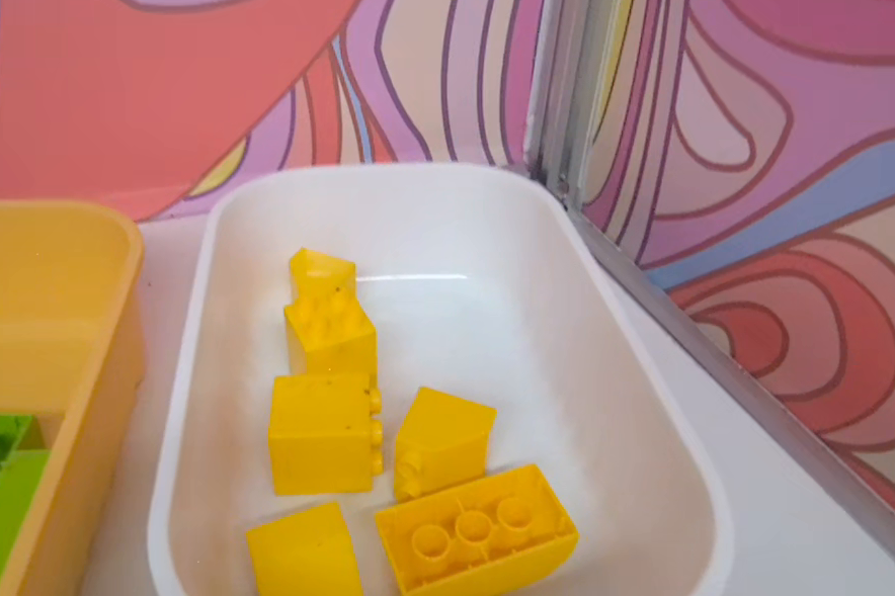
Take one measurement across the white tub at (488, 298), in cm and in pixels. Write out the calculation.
Actual size ≈ 16.1 cm
Edge pixels: (160, 464), (692, 440)
Size in the image = sqrt((692 - 160)^2 + (464 - 440)^2) = 533 px
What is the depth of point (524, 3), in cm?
48.1
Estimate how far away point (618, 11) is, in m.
0.465
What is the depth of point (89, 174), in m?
0.448
